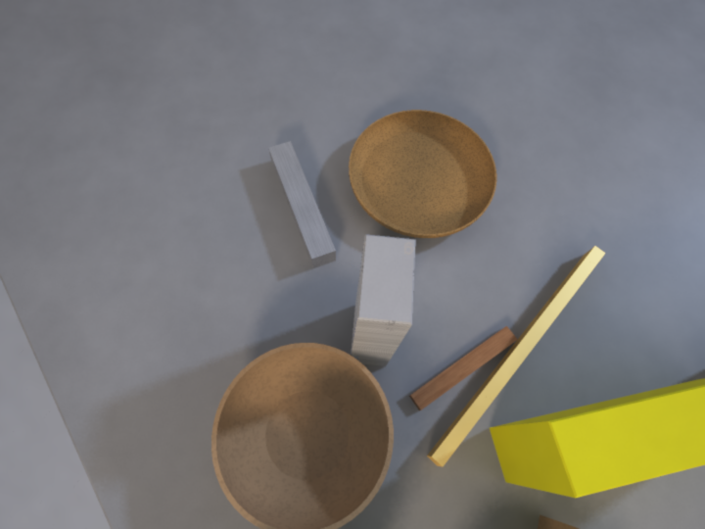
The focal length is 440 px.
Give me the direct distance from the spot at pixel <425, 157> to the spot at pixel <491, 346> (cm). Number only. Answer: 15.7
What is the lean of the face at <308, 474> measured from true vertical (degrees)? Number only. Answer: 89
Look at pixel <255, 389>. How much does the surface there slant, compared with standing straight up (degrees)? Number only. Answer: 35
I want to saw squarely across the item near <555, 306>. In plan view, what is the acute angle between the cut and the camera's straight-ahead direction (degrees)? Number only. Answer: 47
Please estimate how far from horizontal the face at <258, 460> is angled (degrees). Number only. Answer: 41
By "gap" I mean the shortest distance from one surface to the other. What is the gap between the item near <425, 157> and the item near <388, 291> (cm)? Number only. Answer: 5.2
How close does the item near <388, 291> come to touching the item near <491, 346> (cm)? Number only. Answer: 2.4
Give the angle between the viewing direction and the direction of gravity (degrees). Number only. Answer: 22
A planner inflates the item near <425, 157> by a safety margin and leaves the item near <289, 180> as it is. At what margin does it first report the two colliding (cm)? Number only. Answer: 2.9
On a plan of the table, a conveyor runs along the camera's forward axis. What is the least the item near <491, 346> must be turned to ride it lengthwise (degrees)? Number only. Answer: 52
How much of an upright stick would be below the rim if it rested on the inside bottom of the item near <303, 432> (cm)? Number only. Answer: 3.5
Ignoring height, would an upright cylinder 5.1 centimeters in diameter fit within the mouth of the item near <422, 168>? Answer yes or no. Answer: yes
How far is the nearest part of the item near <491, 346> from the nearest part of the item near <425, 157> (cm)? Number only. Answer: 7.4
